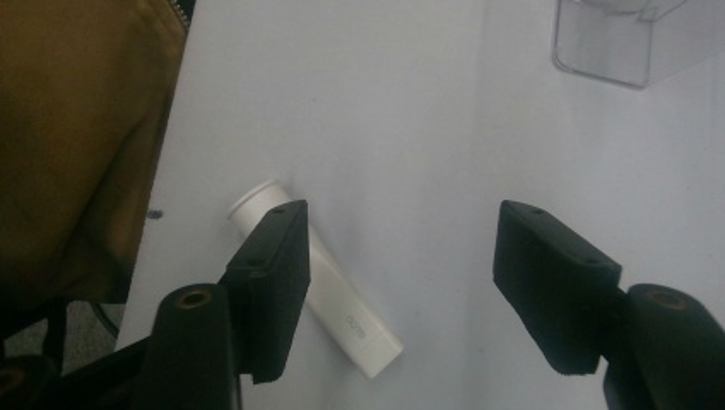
1. Which object, the short white tube @ (x=320, y=282) or the brown sleeve @ (x=77, y=128), has more distance to the camera?
brown sleeve
2. Which object, the point at (x=264, y=303) or the point at (x=488, y=135), has more distance to the camera?
point at (x=488, y=135)
3. Which object, the point at (x=324, y=169) or the point at (x=341, y=342), has more distance to the camera?
point at (x=324, y=169)
4. Which object, the point at (x=40, y=245) or the point at (x=106, y=79), has more distance to the camera?
point at (x=40, y=245)
5. Tell me the distance between the point at (x=341, y=342) and the brown sleeve @ (x=77, y=128). Report lengths in cm. Number only.
16.0
6. Estimate the distance between the camera and the point at (x=442, y=127). Report lengths in cm. Number only.
18.5
7. Give an estimate of the distance between the point at (x=324, y=169) and the point at (x=40, y=245). Report lengths in cm. Number only.
16.8
8. Distance from the short white tube @ (x=320, y=282) to the point at (x=442, y=127)? Report lengths in cm. Number only.
9.7
